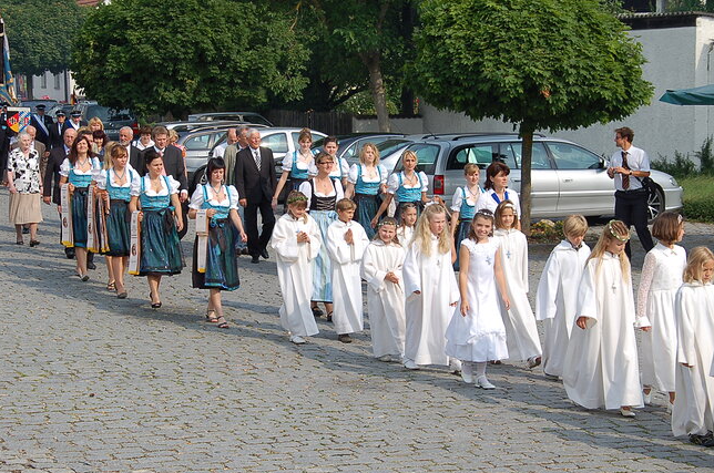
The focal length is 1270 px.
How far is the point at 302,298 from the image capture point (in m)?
11.8

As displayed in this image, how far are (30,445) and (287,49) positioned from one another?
23667 mm

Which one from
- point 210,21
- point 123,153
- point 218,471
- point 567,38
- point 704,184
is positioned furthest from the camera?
point 210,21

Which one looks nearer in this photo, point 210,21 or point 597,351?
point 597,351

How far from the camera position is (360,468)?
304 inches

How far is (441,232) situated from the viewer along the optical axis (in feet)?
35.1

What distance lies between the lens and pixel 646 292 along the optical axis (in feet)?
30.5

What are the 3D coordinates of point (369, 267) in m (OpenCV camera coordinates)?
(0.11, 0.27, 11.15)

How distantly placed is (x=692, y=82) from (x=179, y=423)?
21432mm

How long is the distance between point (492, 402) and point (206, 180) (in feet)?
16.2

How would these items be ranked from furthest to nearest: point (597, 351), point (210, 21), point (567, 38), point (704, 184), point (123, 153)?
point (210, 21), point (704, 184), point (567, 38), point (123, 153), point (597, 351)

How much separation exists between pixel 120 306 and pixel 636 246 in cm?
821

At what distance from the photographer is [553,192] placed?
19.2 m

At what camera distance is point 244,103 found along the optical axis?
3409 cm

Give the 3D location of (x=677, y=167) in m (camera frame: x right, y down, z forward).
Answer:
(7.06, -1.51, 27.89)

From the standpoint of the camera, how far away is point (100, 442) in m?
8.34

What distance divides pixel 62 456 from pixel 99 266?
29.7 feet

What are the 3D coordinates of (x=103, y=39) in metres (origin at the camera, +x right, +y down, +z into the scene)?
(-6.16, -4.80, 30.88)

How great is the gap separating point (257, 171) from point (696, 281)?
8987 millimetres

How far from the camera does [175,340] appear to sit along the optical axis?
39.2 feet

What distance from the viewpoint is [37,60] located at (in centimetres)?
7368

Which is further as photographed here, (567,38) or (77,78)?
(77,78)

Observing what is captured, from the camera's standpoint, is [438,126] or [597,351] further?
[438,126]
